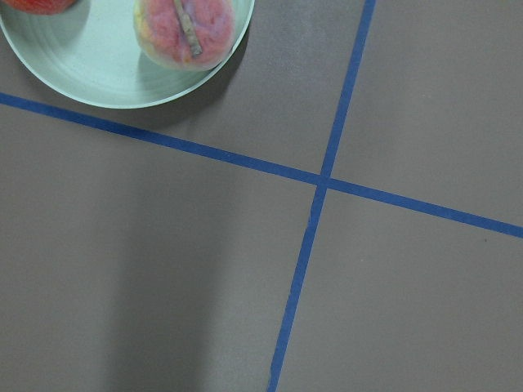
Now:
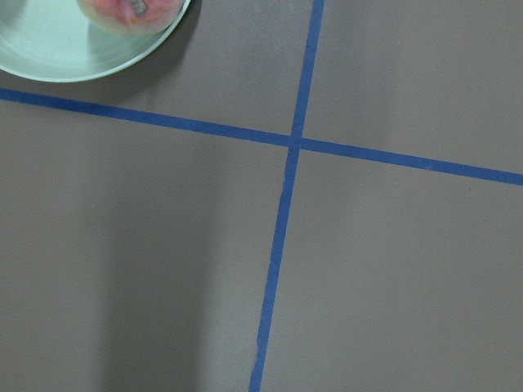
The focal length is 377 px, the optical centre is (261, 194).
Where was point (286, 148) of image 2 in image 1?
[314, 186]
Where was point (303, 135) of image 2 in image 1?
[331, 176]
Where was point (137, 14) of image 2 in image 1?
[193, 55]
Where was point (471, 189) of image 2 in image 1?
[486, 240]
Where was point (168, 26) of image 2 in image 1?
[217, 65]
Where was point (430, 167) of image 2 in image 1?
[449, 216]
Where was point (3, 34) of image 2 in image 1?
[58, 55]
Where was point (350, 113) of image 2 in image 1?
[377, 159]
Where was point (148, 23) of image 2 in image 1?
[200, 62]
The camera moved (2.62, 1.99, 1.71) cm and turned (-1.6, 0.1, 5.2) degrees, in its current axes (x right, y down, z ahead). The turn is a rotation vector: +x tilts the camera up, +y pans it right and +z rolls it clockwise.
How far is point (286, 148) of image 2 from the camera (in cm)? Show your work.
Match in image 1: (314, 186)
Lens distortion: small
Corrected for the turn = (314, 186) rotated by (1.6, -0.1, -5.2) degrees = (312, 171)
Disparity in x = 312 - 286 = 26 px
Pixels from centre = 312 - 261 = 51 px
Depth = (focal length * move right - pixels from centre * move ahead) / disparity = (377 * 2.62 - 51 * 1.71) / 26 = (987.74 - 87.21) / 26 = 900.53 / 26 = 34.6 cm
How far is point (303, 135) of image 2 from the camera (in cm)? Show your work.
Match in image 1: (331, 176)
Lens distortion: small
Corrected for the turn = (331, 176) rotated by (1.6, -0.1, -5.2) degrees = (328, 159)
Disparity in x = 328 - 303 = 25 px
Pixels from centre = 328 - 261 = 67 px
Depth = (focal length * move right - pixels from centre * move ahead) / disparity = (377 * 2.62 - 67 * 1.71) / 25 = (987.74 - 114.57) / 25 = 873.17 / 25 = 34.9 cm
